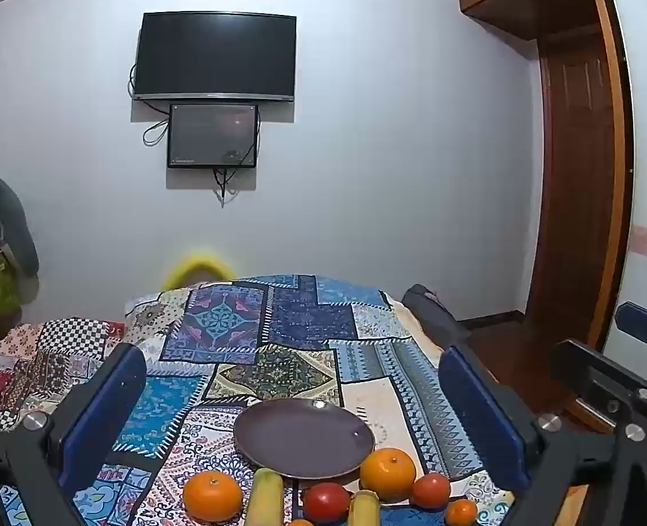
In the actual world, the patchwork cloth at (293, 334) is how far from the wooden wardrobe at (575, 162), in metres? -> 2.069 metres
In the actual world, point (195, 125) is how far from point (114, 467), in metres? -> 1.361 metres
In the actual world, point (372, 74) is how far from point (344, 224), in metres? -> 0.787 metres
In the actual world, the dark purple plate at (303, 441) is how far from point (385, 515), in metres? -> 0.167 metres
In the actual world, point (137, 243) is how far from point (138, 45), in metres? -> 0.921 metres
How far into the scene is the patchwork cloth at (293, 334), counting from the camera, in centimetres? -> 76.1 centimetres
